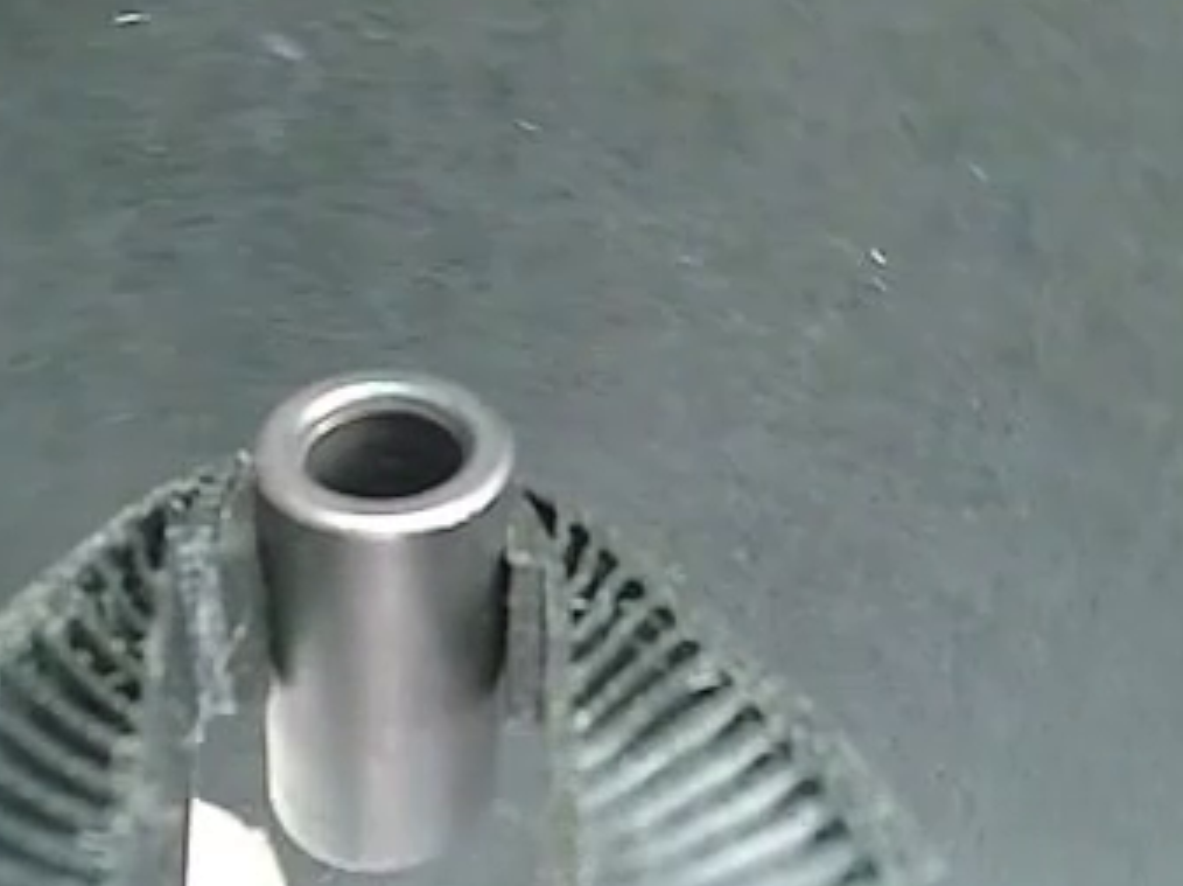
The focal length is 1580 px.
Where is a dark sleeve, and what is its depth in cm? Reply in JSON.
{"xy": [383, 649], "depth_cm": 12.1}
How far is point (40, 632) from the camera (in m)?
0.107
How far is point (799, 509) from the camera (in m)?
0.242
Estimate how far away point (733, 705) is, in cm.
10.2
